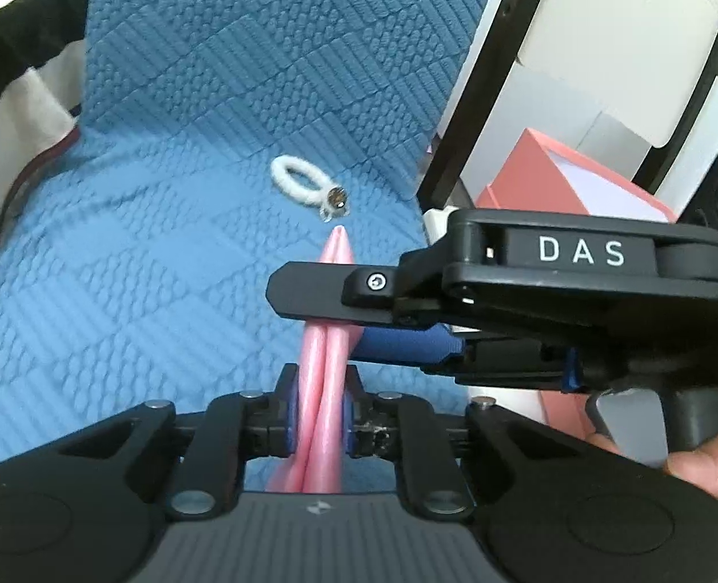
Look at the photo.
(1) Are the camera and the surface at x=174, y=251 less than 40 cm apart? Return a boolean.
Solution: True
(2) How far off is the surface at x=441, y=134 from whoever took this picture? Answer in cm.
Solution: About 48.5 cm.
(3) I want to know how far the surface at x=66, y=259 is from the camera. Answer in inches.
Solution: About 10.4 in.
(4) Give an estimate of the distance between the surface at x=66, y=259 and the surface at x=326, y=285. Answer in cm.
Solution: About 22.8 cm.
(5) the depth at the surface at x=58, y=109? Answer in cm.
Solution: About 26.9 cm.
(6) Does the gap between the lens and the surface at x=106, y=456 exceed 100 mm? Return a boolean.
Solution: False
